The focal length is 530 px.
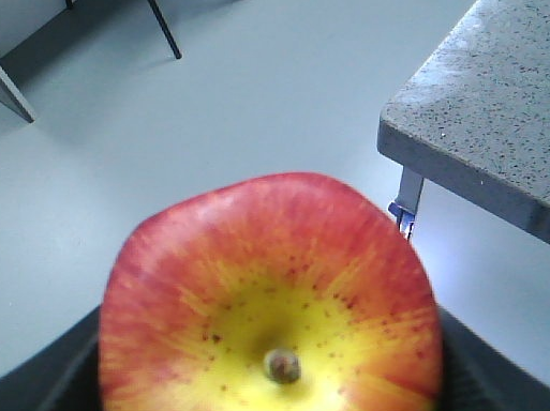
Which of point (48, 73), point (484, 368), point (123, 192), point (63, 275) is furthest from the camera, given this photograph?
point (48, 73)

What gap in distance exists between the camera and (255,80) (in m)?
1.564

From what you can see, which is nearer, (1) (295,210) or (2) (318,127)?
(1) (295,210)

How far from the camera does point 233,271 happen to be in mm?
96

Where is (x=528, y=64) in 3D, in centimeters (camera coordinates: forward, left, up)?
(38.9, -18.5, 10.3)

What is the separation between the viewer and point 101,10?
180.3 cm

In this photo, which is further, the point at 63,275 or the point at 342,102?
the point at 342,102

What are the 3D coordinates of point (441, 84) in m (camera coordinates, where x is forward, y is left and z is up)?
(0.390, -0.122, 0.090)

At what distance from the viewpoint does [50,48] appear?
5.689 feet

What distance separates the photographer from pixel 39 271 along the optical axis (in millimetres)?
1334

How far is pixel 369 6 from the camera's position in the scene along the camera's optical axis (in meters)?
1.674

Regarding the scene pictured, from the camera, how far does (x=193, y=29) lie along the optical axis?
1.706 metres

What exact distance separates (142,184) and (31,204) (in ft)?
0.995

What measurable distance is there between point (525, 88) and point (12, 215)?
137.0 cm

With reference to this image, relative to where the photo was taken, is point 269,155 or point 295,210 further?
point 269,155

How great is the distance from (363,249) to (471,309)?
0.442 m

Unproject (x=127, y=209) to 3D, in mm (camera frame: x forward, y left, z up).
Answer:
(1388, 388, -9)

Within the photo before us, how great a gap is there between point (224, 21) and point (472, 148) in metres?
1.489

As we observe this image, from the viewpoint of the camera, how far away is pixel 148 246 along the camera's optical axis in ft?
0.331

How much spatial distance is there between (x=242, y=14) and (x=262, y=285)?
5.722 feet

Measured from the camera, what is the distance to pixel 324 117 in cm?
146.6

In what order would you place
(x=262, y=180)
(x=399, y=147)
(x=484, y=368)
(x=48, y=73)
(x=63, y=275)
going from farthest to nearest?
(x=48, y=73) > (x=63, y=275) > (x=399, y=147) > (x=262, y=180) > (x=484, y=368)

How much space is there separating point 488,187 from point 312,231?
29.0 centimetres
